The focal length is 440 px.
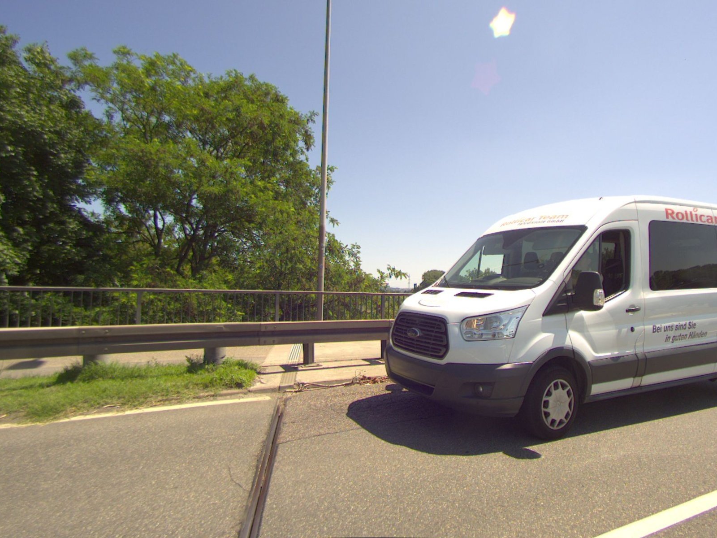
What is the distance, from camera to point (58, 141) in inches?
432

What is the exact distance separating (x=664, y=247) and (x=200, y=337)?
18.3 feet

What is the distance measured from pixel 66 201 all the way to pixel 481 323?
472 inches

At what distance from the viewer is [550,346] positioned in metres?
4.04

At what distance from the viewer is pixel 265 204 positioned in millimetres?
11213

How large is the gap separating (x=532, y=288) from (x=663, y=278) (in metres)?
1.68

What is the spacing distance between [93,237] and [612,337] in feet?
40.9

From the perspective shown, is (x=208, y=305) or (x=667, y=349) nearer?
(x=667, y=349)

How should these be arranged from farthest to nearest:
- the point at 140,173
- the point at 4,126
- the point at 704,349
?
1. the point at 140,173
2. the point at 4,126
3. the point at 704,349

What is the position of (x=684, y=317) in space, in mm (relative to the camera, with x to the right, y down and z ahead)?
(3793, 537, 4950)

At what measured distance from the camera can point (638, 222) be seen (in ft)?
15.3

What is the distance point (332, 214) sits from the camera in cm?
1511

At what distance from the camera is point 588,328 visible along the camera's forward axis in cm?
420

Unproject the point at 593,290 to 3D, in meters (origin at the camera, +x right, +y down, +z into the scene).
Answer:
(2.31, 0.20, 4.23)

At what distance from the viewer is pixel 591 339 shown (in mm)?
4195

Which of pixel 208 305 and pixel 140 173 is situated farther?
pixel 140 173

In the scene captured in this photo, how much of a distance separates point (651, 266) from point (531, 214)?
6.18 feet

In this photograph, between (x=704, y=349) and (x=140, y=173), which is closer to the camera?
(x=704, y=349)

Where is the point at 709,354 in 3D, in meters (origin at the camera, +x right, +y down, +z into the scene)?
(4.27, 1.00, 5.17)

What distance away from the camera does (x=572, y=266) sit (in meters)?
4.36

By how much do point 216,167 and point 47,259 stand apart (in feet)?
15.4

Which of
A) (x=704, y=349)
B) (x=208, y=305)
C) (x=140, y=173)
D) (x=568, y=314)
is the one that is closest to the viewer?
(x=568, y=314)

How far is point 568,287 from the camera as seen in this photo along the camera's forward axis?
4230mm
